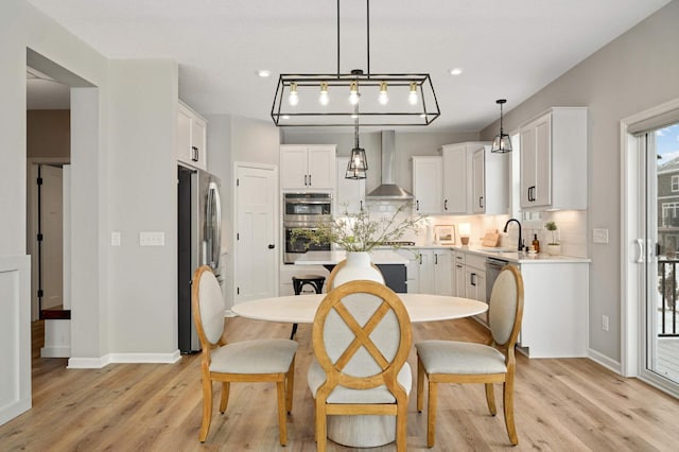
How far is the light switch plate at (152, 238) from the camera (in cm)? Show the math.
Opposite edges: (139, 238), (164, 238)
Actual size ≈ 22.3 cm
Apparent size = 164 - 139 = 25 px
Focal length ≈ 440 px
Distance from the camera = focal length * actual size / apparent size = 440 * 22.3 / 25 = 392.5 cm
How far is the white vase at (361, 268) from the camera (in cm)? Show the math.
Opposite edges: (333, 281), (384, 281)
Actual size ≈ 29.8 cm
Apparent size = 384 - 333 = 51 px
Distance from the camera = focal length * actual size / apparent size = 440 * 29.8 / 51 = 257.1 cm
